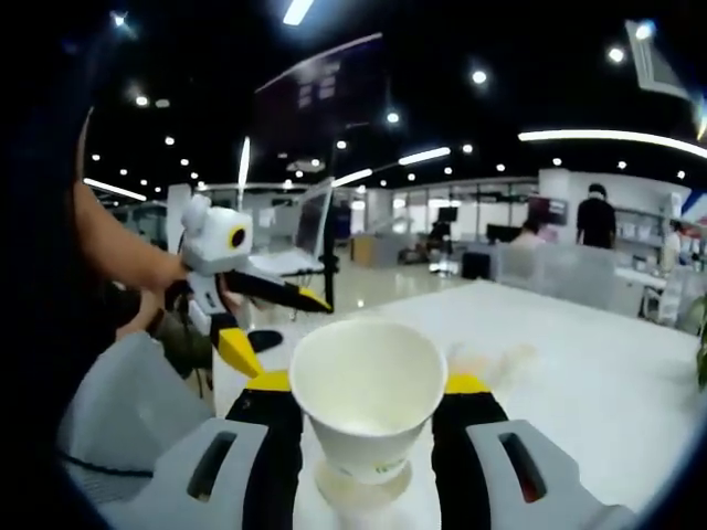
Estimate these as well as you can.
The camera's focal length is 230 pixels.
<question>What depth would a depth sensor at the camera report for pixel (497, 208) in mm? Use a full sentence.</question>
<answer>The camera is separated from pixel (497, 208) by 5010 mm.</answer>
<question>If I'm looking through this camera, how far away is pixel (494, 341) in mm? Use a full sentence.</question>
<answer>The z-distance from the camera to pixel (494, 341) is 497 mm.</answer>
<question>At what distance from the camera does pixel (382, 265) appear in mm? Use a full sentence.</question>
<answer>Pixel (382, 265) lies at roughly 5587 mm from the camera.</answer>
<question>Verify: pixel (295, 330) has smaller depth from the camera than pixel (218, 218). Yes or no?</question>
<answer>no</answer>
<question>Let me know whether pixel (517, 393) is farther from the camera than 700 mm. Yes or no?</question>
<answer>no</answer>
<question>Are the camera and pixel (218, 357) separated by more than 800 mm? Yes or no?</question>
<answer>no</answer>
